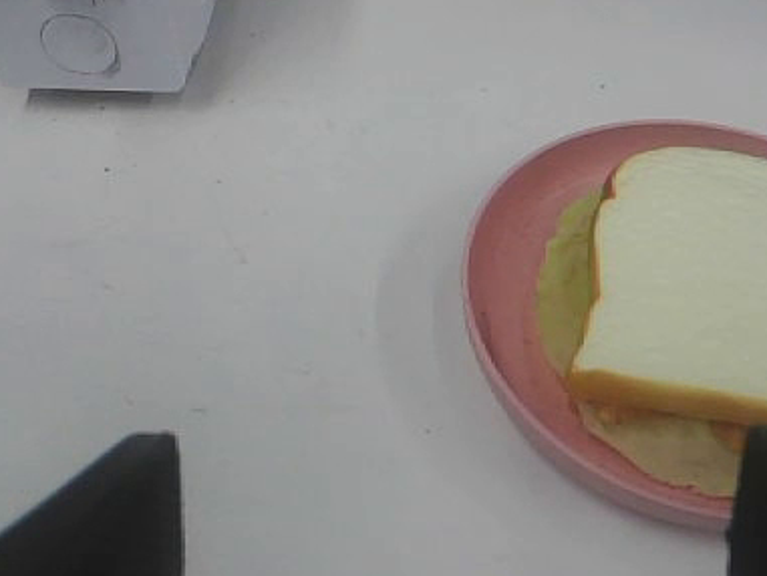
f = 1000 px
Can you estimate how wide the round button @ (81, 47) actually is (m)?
About 0.037m.
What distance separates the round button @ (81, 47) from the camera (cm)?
About 49.7cm.
